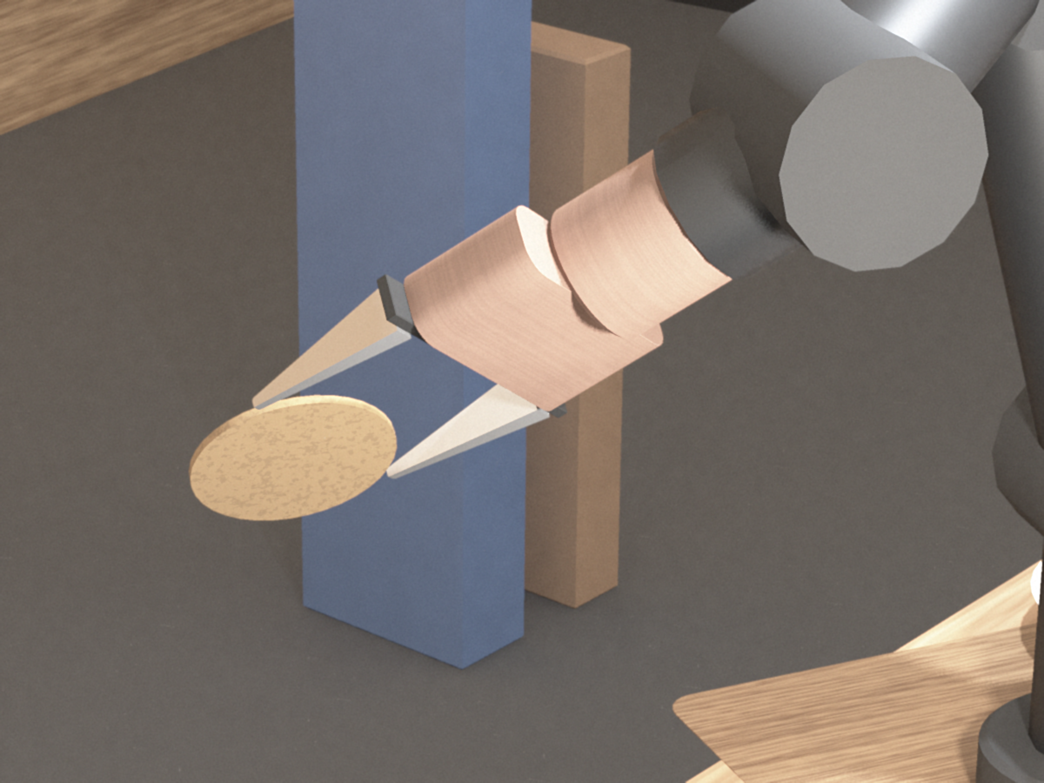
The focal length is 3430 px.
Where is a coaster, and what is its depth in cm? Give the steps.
Pixel: (292, 458)
Edge pixels: (189, 478), (395, 437)
Size in pixels = sqrt((395 - 189)**2 + (478 - 437)**2) = 210 px
Real size ~ 9.6 cm
Distance = focal length * real size / size in pixels = 3430 * 9.6 / 210 = 156.8 cm
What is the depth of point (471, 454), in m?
3.385
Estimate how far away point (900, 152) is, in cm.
142.1
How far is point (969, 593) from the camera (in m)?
3.646
